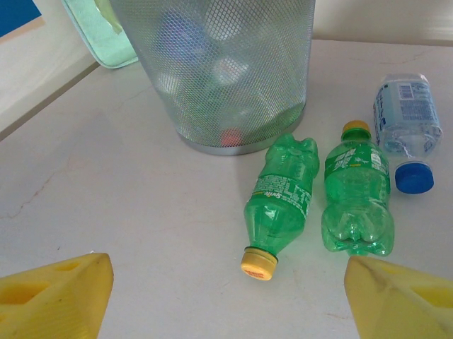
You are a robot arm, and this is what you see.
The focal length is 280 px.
If the photo were cut along a vertical line running between the green bottle at (x=276, y=210) and the blue cap at (x=414, y=179), which piece would hold the blue cap at (x=414, y=179), the left or right one?
A. right B. left
A
Passing an item from the spot of the blue cap at (x=414, y=179) to the spot of the green bottle at (x=276, y=210), which image direction does it move: left or right?
A. left B. right
A
